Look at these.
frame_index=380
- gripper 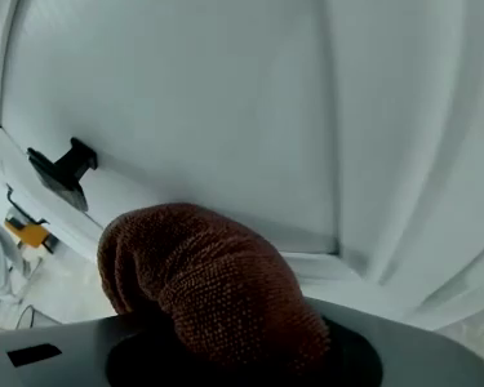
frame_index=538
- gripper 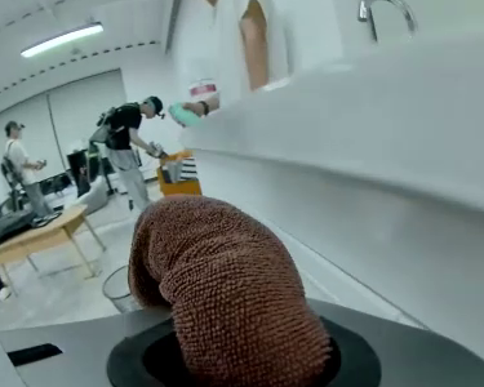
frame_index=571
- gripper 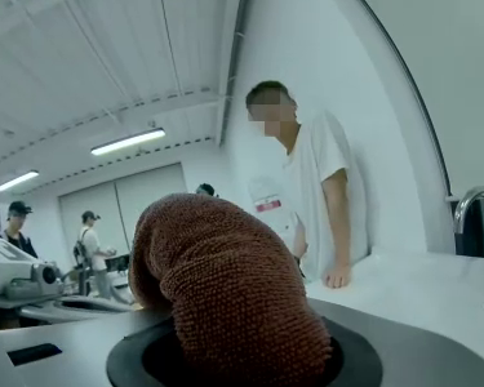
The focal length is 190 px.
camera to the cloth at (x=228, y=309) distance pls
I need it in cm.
About 5.8 centimeters
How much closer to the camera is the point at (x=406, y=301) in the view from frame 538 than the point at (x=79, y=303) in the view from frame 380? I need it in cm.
72.3 centimeters
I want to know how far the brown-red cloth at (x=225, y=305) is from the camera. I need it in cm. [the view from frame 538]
About 5.8 centimeters
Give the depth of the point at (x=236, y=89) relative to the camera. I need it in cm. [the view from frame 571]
About 223.9 centimeters
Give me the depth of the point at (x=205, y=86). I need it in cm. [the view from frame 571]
About 244.2 centimeters
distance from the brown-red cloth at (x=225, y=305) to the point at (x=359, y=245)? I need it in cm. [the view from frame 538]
About 11.2 centimeters
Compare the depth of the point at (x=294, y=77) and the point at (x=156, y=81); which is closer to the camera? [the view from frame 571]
The point at (x=294, y=77)
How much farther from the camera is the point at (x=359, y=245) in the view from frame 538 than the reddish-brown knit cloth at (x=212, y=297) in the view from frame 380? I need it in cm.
4.8 centimeters
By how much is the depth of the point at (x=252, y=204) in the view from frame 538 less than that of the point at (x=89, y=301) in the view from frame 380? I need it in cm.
51.6 centimeters
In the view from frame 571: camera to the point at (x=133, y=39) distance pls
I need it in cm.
About 143.0 centimeters
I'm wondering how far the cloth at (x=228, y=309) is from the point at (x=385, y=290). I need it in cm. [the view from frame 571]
About 63.3 centimeters
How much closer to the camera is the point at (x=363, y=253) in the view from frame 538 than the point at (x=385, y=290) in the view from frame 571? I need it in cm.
33.5 centimeters
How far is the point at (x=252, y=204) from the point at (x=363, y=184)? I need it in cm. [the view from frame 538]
About 19.1 centimeters
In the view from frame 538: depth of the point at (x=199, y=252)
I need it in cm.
About 6.9 centimeters
